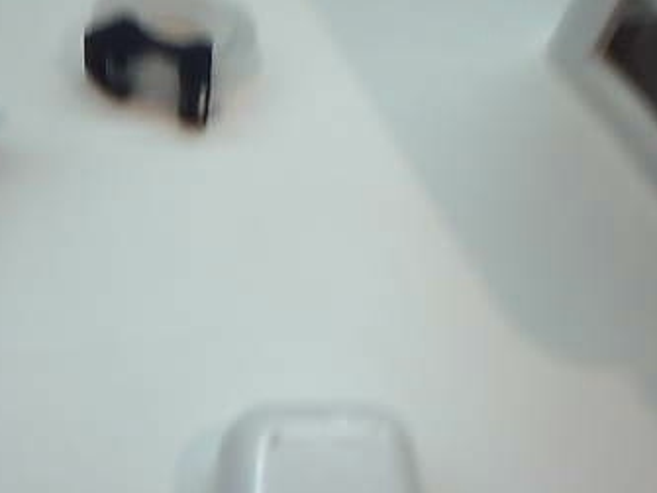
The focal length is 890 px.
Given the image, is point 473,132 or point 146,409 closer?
point 146,409

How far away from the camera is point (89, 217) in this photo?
0.777 feet

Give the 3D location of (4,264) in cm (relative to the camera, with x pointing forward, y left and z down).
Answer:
(22.4, 7.9, 0.4)

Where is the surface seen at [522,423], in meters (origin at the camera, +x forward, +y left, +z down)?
(0.223, -0.049, 0.044)

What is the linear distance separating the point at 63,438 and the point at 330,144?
115 millimetres

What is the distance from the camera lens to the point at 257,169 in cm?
25.8

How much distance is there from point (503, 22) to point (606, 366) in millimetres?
144

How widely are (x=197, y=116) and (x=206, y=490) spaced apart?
0.110 metres

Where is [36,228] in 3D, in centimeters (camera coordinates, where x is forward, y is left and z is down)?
(23.2, 7.4, -0.5)

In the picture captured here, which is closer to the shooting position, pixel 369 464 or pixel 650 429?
pixel 369 464

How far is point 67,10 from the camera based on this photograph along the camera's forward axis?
0.283m

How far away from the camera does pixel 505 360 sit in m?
0.234

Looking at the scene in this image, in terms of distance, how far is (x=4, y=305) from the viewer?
0.714 ft

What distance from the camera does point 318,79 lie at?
0.937 feet

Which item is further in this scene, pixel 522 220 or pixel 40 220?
pixel 522 220

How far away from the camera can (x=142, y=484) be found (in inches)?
7.78

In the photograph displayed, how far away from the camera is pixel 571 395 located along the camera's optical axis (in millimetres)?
231

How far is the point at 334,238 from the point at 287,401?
0.171 feet

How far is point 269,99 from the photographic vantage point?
276 millimetres

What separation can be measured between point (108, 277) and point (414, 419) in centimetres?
8.4

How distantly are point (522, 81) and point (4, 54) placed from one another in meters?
0.167

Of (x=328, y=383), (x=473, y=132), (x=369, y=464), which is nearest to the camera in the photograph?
(x=369, y=464)

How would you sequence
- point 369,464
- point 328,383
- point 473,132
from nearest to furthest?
point 369,464
point 328,383
point 473,132
